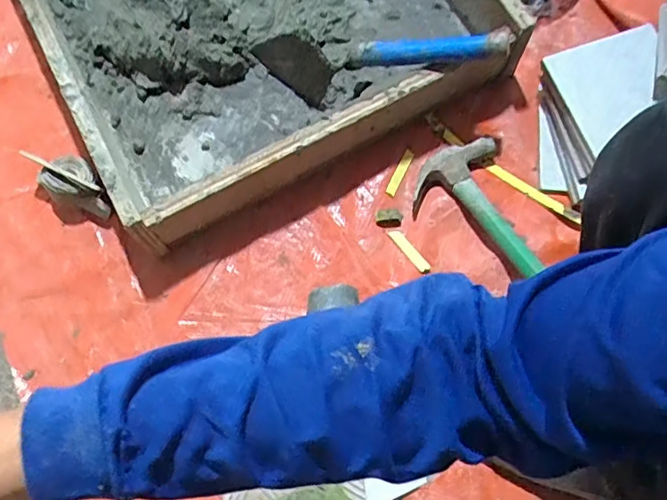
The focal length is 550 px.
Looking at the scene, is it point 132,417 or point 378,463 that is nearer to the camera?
point 132,417

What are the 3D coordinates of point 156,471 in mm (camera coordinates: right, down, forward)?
(-75, 93, 231)

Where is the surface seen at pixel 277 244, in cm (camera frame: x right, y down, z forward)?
(-6.9, -0.7, 66.9)

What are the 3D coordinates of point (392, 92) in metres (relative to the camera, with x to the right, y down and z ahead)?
(0.068, -0.180, 0.628)

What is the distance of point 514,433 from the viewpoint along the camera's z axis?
0.866 ft

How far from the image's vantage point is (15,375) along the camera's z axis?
0.618 meters

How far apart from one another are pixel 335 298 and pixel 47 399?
36.6cm

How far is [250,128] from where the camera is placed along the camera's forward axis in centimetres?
68.7

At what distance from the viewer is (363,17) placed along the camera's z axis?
0.726 m

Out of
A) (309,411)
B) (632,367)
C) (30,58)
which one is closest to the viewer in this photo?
(632,367)

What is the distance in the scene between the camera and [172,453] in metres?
0.231

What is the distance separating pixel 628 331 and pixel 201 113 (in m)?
0.593

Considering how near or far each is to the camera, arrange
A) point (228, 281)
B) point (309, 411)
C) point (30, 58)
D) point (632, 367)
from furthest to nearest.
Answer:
1. point (30, 58)
2. point (228, 281)
3. point (309, 411)
4. point (632, 367)

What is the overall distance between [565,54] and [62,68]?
0.603 meters

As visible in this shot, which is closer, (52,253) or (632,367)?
(632,367)

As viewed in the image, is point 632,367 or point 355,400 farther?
point 355,400

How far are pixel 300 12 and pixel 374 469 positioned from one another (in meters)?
0.620

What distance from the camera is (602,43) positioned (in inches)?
26.70

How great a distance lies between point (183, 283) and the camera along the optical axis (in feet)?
2.157

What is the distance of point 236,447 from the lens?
242 mm

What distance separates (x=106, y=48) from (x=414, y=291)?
1.938 feet

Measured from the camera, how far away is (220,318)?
636 millimetres

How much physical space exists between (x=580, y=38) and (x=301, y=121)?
0.430m
